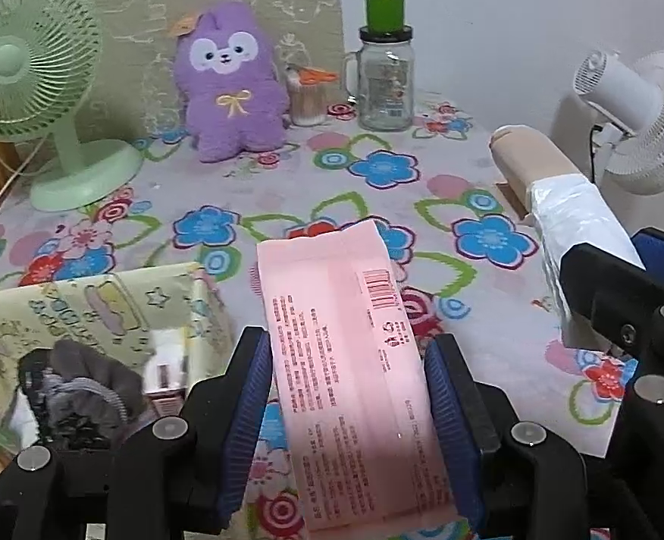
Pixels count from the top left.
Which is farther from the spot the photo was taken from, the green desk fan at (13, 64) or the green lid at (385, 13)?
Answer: The green lid.
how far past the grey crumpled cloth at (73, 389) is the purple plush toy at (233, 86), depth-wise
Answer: 34.5 cm.
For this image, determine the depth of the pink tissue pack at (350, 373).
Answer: 11.9 cm.
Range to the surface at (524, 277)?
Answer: 38.5 cm.
